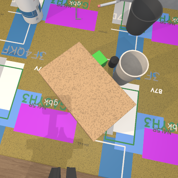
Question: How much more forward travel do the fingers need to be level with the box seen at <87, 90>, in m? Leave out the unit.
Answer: 0.245

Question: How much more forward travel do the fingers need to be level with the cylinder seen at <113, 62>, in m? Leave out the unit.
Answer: 0.324

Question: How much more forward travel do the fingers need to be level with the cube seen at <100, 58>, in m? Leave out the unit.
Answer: 0.322

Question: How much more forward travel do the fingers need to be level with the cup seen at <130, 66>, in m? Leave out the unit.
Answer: 0.303

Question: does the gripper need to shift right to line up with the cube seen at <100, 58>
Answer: yes

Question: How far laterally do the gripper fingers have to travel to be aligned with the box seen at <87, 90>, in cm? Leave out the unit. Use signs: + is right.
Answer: 3.8

